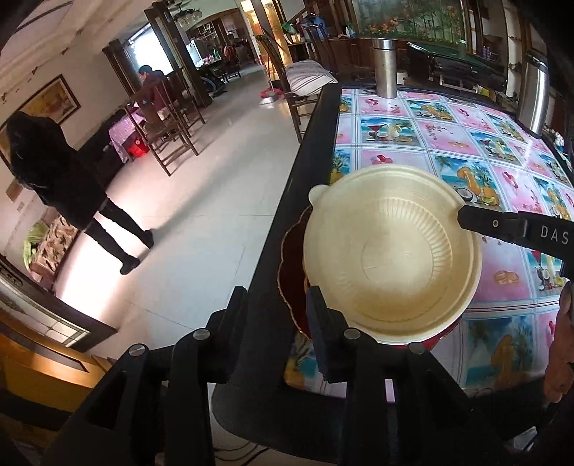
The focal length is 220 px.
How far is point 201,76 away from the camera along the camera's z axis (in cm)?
350.1

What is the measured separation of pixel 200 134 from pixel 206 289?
2268 millimetres

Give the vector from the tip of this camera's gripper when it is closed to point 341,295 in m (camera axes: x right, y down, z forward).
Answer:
(0.046, 0.008, 0.016)

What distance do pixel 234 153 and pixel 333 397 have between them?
2.118 meters

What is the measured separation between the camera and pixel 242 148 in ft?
6.683

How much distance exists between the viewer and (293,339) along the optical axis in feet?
0.690

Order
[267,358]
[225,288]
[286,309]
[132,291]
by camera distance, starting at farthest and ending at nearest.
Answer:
[132,291] → [225,288] → [286,309] → [267,358]

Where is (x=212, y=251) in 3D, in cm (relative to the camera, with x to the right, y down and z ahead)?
(-39.9, 10.4, 135.2)

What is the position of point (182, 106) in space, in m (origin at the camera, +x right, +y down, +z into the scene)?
(-1.286, -1.780, 2.498)

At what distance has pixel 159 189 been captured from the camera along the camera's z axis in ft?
6.742

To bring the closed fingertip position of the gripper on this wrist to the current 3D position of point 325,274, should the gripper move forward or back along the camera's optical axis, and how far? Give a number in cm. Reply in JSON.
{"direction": "forward", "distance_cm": 2.3}

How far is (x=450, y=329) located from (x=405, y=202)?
12.2 centimetres

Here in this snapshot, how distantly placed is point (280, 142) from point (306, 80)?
75.5 cm

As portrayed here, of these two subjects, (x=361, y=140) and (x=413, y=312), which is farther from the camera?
(x=361, y=140)

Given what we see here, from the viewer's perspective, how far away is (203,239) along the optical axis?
143.9cm

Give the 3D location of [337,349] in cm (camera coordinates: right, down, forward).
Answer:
(2.2, 4.0, 6.8)

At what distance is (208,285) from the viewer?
3.977 feet

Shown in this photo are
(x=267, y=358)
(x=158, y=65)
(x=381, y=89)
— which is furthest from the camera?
(x=158, y=65)

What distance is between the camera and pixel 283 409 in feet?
0.555

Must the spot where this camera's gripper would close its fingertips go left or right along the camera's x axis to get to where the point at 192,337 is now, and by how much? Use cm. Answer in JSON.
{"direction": "left", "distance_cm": 3.0}

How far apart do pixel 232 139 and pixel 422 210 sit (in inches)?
93.91

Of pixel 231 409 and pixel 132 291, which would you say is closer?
pixel 231 409

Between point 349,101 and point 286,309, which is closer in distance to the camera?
point 286,309

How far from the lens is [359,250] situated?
17.0 centimetres

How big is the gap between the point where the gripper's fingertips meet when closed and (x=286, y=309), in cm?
11.9

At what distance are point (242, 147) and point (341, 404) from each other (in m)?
2.171

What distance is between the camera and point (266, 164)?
5.730 feet
